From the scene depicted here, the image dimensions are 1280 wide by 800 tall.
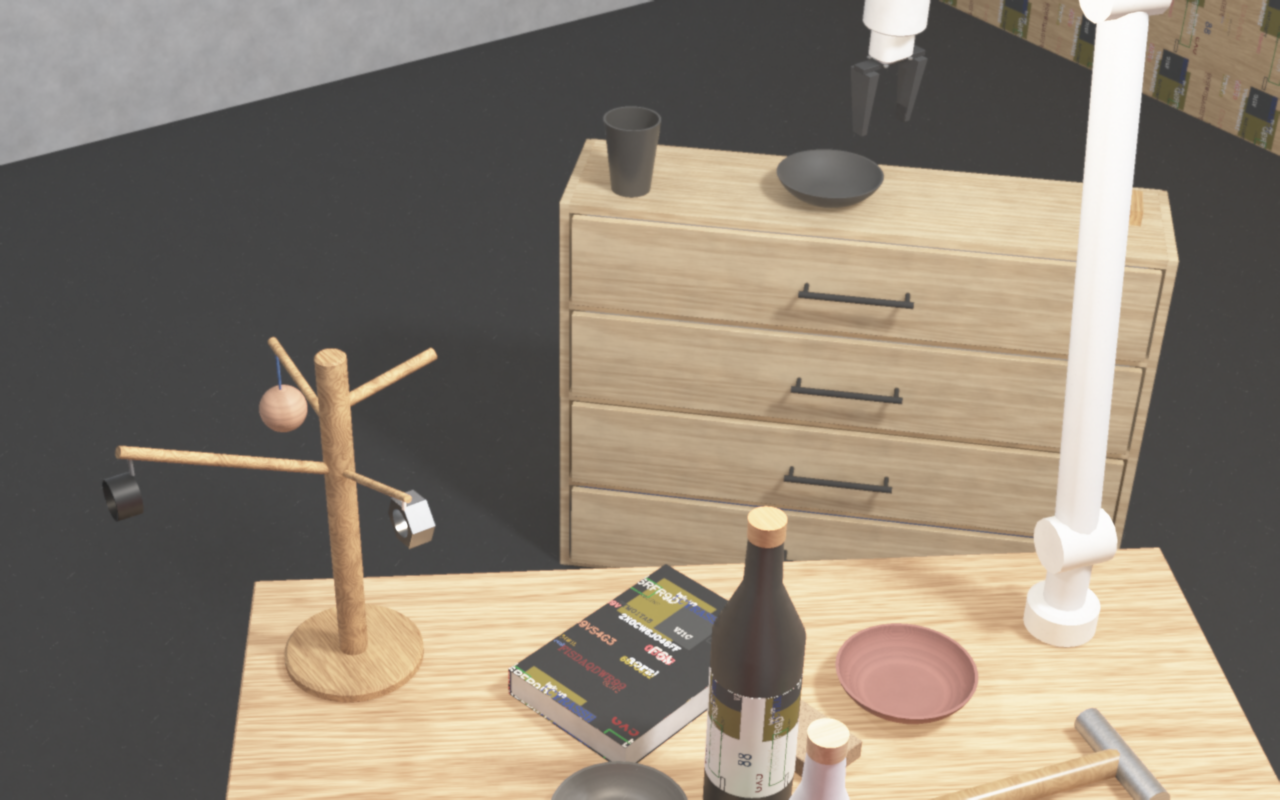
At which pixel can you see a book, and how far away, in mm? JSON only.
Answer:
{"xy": [627, 668], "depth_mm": 1699}

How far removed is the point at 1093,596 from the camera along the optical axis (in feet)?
5.877

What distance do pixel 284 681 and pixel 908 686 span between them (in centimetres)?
57.3

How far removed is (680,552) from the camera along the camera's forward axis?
120.71 inches

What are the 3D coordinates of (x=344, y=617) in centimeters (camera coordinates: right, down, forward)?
(-26.9, 19.8, 170.6)

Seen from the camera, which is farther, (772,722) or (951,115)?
(951,115)

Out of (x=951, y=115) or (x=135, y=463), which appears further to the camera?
(x=951, y=115)

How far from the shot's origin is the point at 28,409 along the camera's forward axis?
11.423ft

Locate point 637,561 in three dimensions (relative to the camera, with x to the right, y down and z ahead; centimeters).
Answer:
(-0.4, 26.6, 309.0)

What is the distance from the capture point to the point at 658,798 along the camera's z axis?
159.4cm

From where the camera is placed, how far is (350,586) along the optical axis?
1.685 m

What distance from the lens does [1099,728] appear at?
1654 millimetres

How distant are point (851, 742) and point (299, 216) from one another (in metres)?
2.754

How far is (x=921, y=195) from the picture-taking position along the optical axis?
2808 mm

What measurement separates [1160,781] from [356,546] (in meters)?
0.735

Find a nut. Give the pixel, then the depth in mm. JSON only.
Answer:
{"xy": [411, 520], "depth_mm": 1527}

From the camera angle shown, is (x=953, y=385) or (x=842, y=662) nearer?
(x=842, y=662)

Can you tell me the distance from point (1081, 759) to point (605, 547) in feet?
5.019

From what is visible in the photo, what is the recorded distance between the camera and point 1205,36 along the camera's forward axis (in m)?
4.565
